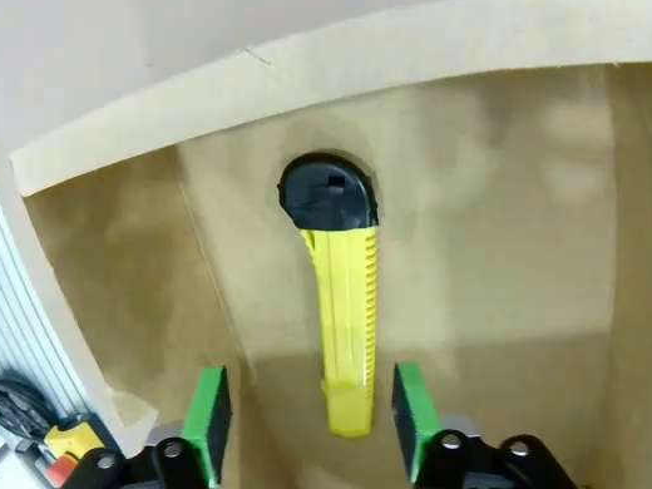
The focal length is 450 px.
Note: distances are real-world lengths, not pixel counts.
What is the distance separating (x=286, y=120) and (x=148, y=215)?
6.6cm

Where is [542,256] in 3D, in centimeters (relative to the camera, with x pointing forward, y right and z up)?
(16.7, 8.6, -0.4)

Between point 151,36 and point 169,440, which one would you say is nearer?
point 169,440

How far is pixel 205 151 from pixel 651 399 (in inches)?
7.85

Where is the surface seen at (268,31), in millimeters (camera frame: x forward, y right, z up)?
(162, -21, 82)

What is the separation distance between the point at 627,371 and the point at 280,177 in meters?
0.16

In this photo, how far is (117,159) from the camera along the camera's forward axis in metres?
0.10

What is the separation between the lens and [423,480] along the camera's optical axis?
0.290 feet

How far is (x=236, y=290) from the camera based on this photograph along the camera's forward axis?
0.696 feet

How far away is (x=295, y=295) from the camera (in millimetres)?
205

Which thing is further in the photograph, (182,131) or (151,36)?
(151,36)

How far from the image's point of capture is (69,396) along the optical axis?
1.749 feet

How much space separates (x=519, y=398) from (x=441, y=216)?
99mm

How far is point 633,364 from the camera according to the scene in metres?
0.14

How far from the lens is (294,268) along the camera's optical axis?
0.20 meters

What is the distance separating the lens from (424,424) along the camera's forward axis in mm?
111

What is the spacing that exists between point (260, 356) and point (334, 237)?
8.9 cm

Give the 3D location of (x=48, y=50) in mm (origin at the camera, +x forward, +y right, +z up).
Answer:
(188, -141, 101)

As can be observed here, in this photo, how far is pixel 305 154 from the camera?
6.50 inches

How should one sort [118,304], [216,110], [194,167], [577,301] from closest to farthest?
[216,110] < [118,304] < [577,301] < [194,167]

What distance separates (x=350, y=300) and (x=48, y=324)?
46.8 cm

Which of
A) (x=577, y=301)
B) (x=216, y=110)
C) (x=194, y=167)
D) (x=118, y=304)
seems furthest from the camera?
(x=194, y=167)

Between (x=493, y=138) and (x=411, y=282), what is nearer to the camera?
(x=493, y=138)
